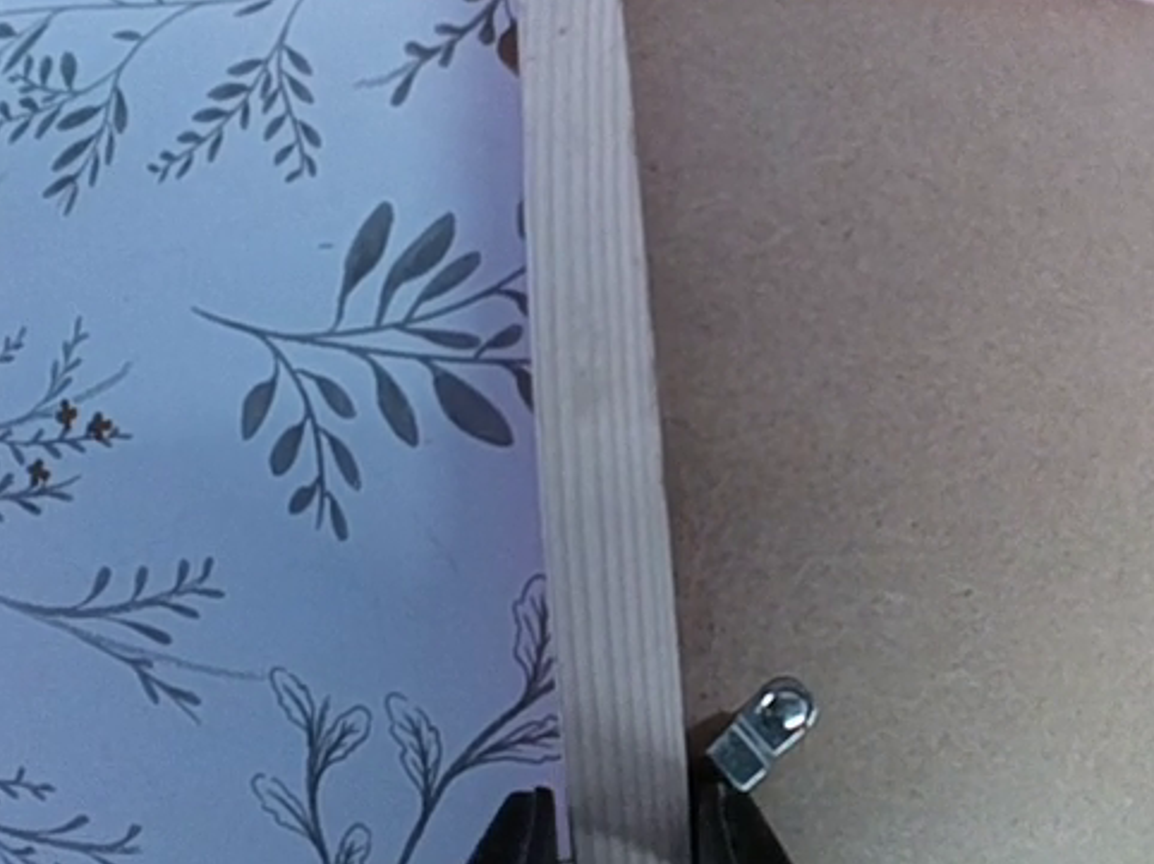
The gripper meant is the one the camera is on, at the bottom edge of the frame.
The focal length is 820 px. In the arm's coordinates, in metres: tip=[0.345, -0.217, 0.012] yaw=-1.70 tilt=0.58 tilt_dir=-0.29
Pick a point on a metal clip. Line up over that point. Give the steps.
Metal clip: at (762, 731)
Spot straight below the gripper: (624, 815)
Offset right in the picture ≈ 0.019 m
Offset up in the picture ≈ 0.010 m
Picture right, in the arm's axes = (cos(yaw), sin(yaw)) = (cos(-1.70), sin(-1.70)) = (-0.129, -0.992)
Picture up, in the arm's axes = (-sin(yaw), cos(yaw)) = (0.992, -0.129)
Move = offset right * picture right + offset up * picture up = 0.019 * (-0.129, -0.992) + 0.010 * (0.992, -0.129) = (0.007, -0.020) m
Target = tip + move = (0.345, -0.217) + (0.007, -0.020) = (0.352, -0.237) m
Length of the move = sqrt(0.007^2 + (-0.020)^2) = 0.021 m
Lined up already (within 0.02 m)? 0.021 >= 0.02, so no
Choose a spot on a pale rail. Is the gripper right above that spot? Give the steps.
Pale rail: at (585, 400)
Spot straight below the gripper: (624, 815)
Offset right in the picture ≈ -0.005 m
Offset up in the picture ≈ 0.054 m
Picture right, in the arm's axes = (cos(yaw), sin(yaw)) = (cos(-1.70), sin(-1.70)) = (-0.129, -0.992)
Picture up, in the arm's axes = (-sin(yaw), cos(yaw)) = (0.992, -0.129)
Move = offset right * picture right + offset up * picture up = -0.005 * (-0.129, -0.992) + 0.054 * (0.992, -0.129) = (0.054, -0.002) m
Target = tip + move = (0.345, -0.217) + (0.054, -0.002) = (0.399, -0.219) m
Length of the move = sqrt(0.054^2 + (-0.002)^2) = 0.054 m
Lined up (within 0.02 m)? 0.054 >= 0.02, so no
